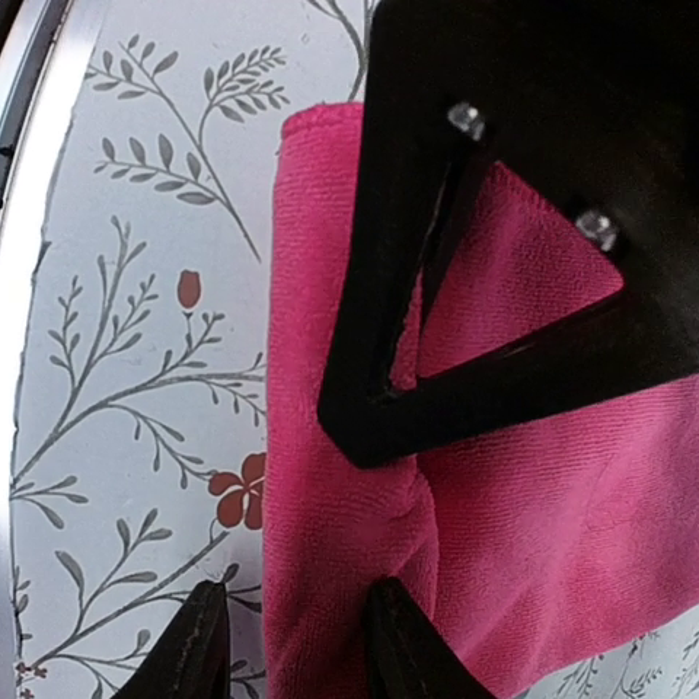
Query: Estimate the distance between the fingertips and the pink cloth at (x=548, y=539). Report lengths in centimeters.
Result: 6.4 cm
